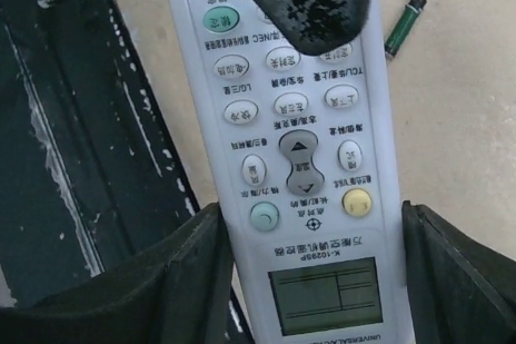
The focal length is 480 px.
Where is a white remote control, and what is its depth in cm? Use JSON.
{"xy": [293, 109], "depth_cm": 11.8}
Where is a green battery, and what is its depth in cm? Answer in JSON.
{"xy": [417, 1], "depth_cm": 29.9}
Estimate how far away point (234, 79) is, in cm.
11.6
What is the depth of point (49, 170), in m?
0.280
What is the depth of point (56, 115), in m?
0.288
